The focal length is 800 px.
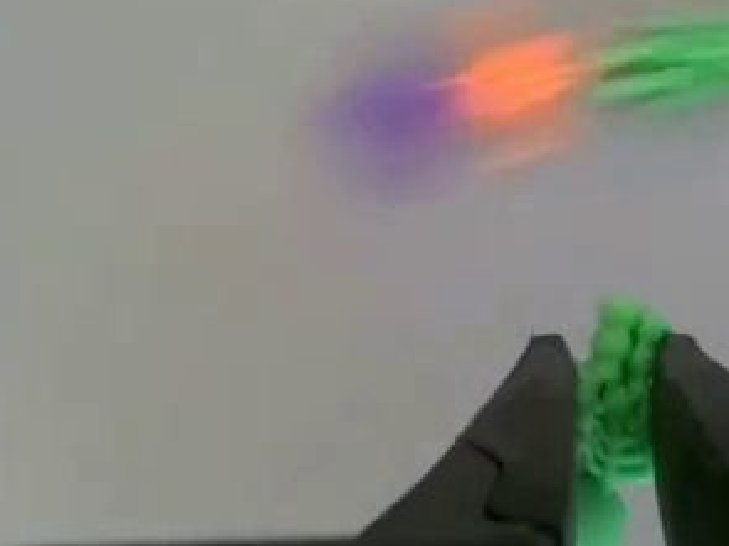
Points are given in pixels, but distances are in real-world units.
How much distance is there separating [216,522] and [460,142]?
0.097m

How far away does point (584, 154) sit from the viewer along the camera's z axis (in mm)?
158

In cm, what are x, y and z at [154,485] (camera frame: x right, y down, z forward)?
(-4.4, 4.6, 18.8)

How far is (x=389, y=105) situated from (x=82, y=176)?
6.9cm

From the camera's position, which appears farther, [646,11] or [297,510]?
[297,510]

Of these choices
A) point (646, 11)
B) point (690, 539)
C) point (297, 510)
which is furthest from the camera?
point (297, 510)

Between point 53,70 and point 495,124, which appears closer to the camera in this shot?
point 495,124

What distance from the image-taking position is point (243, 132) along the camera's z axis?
6.97 inches

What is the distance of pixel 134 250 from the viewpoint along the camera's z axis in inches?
7.30

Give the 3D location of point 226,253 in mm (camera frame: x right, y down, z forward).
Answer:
(-28, -4, 180)

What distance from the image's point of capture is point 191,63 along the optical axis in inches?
7.05

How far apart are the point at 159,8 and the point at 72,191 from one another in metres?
0.043

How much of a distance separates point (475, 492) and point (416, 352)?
0.105m

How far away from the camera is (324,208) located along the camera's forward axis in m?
0.173

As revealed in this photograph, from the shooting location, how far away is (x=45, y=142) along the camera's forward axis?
0.189m

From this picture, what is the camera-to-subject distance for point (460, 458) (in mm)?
72

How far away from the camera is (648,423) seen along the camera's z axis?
0.319 ft
